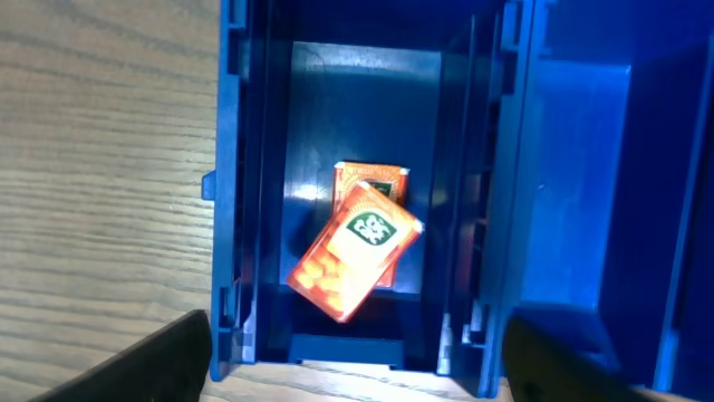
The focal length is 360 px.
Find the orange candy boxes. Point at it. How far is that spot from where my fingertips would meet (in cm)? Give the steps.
Where the fingertips would meet: at (350, 336), depth ~ 9.6 cm
Orange candy boxes: at (356, 256), depth ~ 15.4 cm
Ahead = object depth - fingertip depth = 15.4 - 9.6 = 5.8 cm
Right of the fingertips ~ 0.3 cm
Down from the fingertips ~ -1.3 cm
Straight-line distance = sqrt(ahead**2 + right**2 + down**2) = sqrt(5.8**2 + 0.3**2 + (-1.3)**2) = 6.0 cm
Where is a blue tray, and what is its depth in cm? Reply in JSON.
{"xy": [233, 168], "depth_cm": 10.8}
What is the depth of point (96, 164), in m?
0.20
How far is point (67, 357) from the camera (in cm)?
20.6
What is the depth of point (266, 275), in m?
0.16
